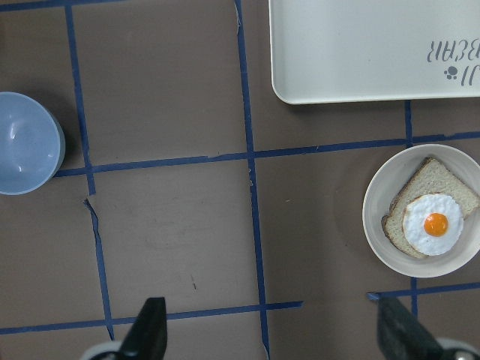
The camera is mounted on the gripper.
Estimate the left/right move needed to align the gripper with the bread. Right 26.3cm
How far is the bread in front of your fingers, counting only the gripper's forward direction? 35.4cm
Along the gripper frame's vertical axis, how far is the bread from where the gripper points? Up 2.3cm
